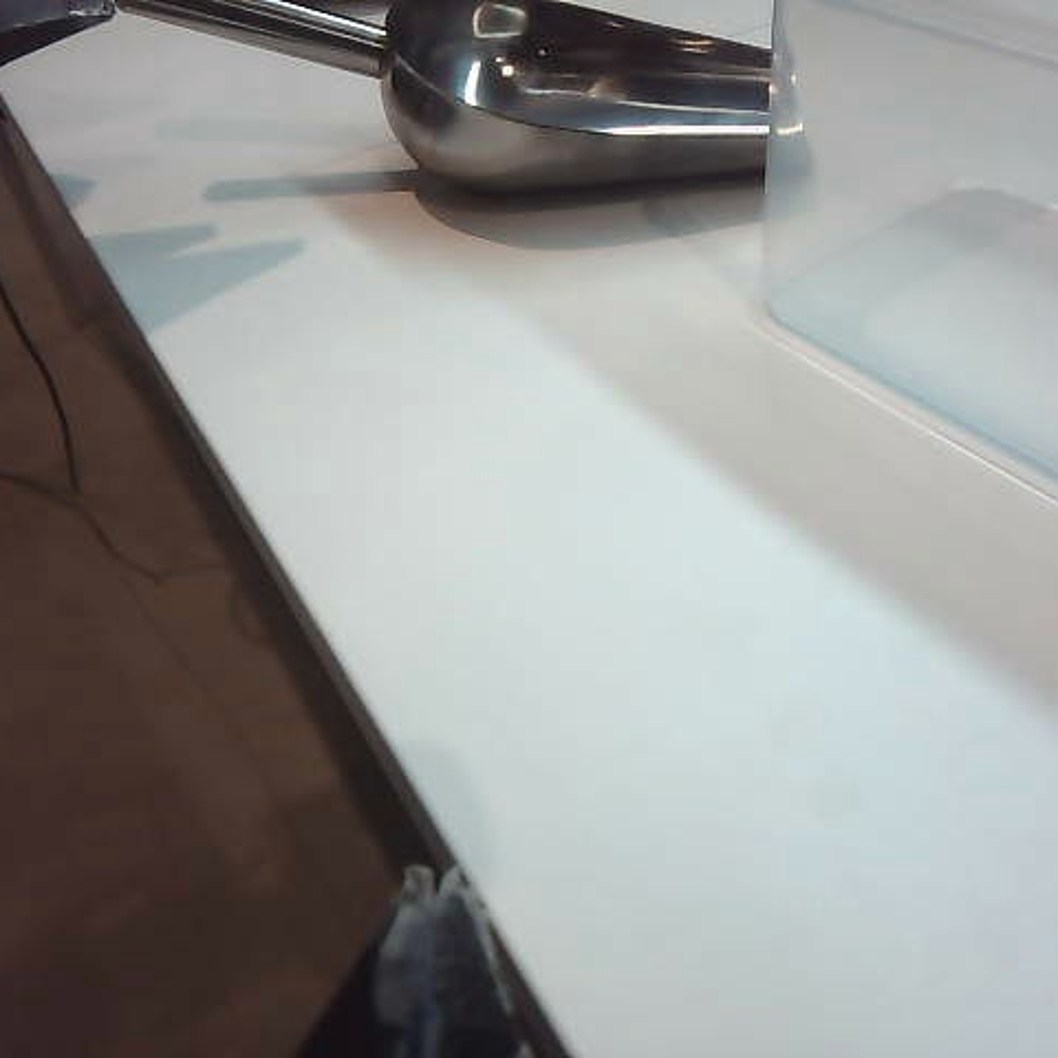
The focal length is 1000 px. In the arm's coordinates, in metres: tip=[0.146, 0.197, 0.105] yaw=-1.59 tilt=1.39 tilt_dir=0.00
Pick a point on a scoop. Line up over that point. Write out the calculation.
Scoop: at (510, 93)
Where the gripper would land: below the picture
Gap right in the picture ≈ -0.005 m
Gap up in the picture ≈ 0.325 m
Picture right, in the arm's axes = (cos(yaw), sin(yaw)) = (cos(-1.59), sin(-1.59)) = (-0.019, -1.000)
Picture up, in the arm's axes = (-sin(yaw), cos(yaw)) = (1.000, -0.019)
Move = gap right × picture right + gap up × picture up = -0.005 × (-0.019, -1.000) + 0.325 × (1.000, -0.019) = (0.325, -0.001) m
Goal = tip + move = (0.146, 0.197) + (0.325, -0.001) = (0.471, 0.196) m
Length of the move = √(0.325² + (-0.001)²) = 0.325 m
Lined up before moving (within 0.02 m)? 0.325 ≥ 0.02, so no
